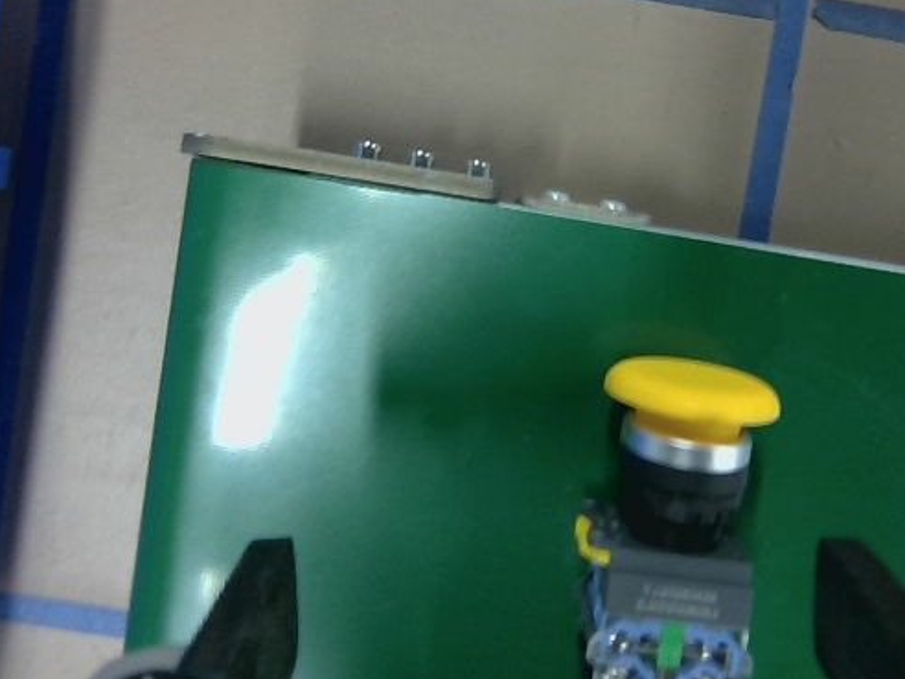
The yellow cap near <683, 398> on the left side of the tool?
no

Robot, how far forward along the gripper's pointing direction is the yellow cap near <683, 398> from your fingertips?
5.2 cm

